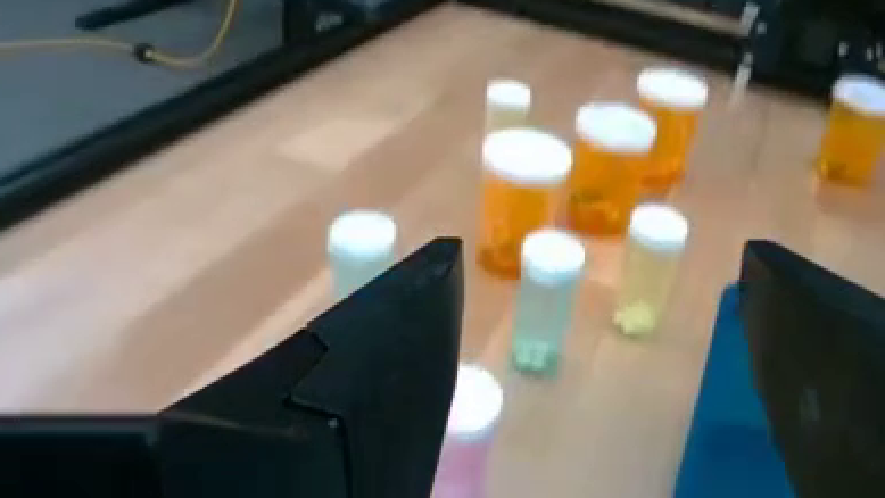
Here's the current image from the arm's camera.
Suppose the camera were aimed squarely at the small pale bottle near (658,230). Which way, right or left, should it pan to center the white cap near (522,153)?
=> left
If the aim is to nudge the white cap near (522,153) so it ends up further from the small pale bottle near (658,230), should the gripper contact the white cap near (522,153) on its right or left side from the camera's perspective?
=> right
